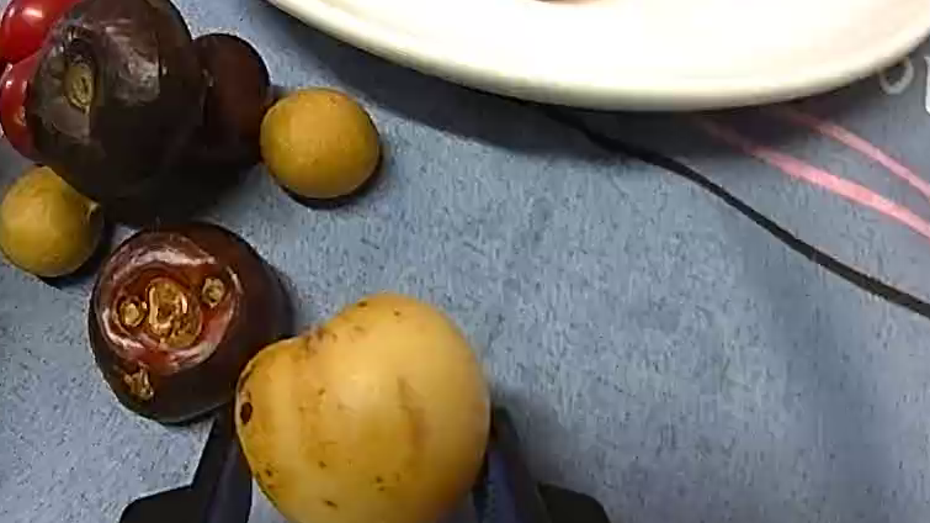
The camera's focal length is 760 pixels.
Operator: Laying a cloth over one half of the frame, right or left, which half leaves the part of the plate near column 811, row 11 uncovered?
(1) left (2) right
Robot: (1)
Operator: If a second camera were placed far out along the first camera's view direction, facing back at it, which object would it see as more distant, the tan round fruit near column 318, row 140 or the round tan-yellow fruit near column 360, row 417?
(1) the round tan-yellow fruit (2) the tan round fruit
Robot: (1)
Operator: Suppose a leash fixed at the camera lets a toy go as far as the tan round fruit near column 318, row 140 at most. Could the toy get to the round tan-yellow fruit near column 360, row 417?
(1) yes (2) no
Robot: (1)
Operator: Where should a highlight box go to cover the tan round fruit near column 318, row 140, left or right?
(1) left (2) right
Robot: (1)
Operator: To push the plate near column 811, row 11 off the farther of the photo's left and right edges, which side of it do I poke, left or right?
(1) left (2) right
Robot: (2)
